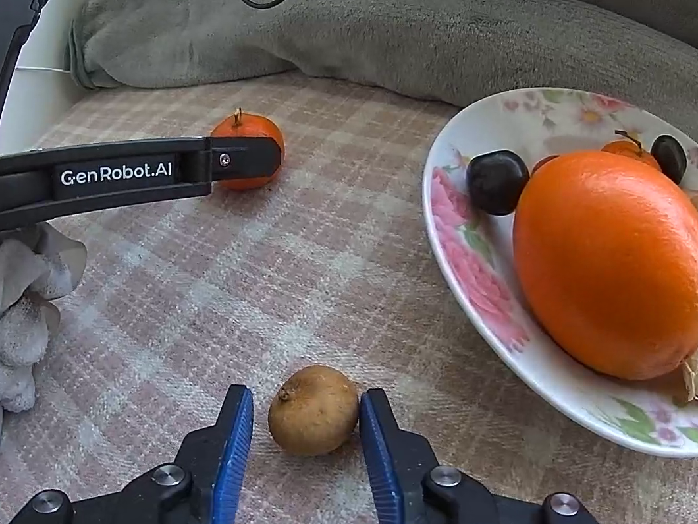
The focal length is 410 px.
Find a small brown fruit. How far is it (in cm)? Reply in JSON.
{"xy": [315, 408], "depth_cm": 11.0}
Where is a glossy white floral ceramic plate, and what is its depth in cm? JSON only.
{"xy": [534, 122], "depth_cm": 16.0}
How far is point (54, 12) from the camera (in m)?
0.292
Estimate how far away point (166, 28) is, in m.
0.282
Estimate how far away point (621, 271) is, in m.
0.078
